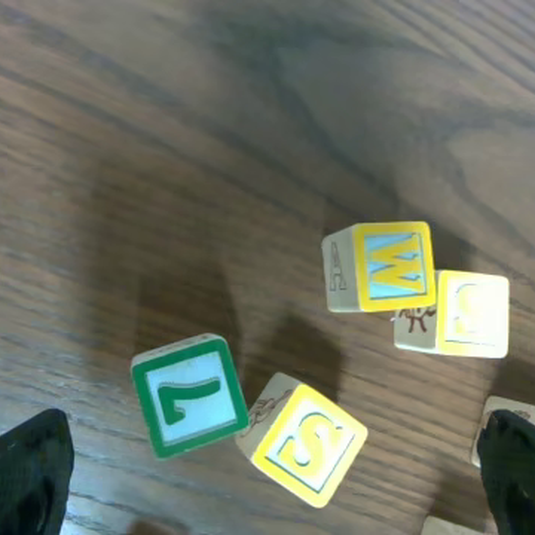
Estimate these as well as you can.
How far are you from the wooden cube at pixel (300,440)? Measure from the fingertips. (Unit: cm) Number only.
6.3

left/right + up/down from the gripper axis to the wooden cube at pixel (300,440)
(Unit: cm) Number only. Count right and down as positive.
1.0, 4.4

